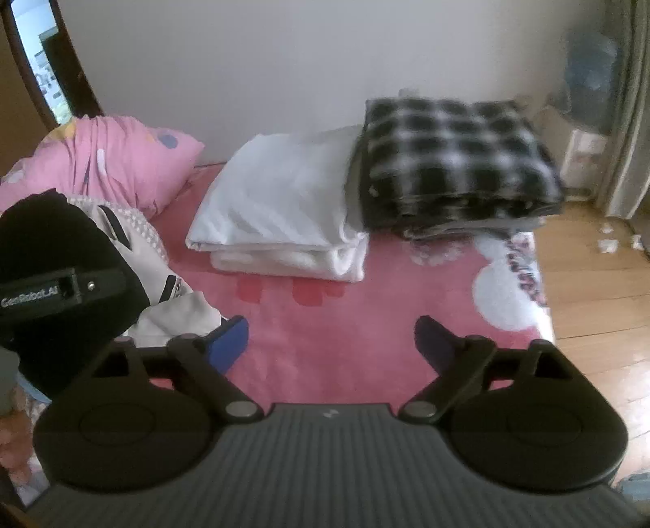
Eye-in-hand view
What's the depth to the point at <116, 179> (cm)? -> 45.7 centimeters
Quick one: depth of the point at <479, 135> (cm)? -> 33.6 centimeters
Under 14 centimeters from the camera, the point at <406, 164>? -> no
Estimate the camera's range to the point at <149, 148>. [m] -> 0.523 meters
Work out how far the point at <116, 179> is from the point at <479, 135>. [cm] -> 60.9 centimeters
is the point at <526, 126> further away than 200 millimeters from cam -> yes
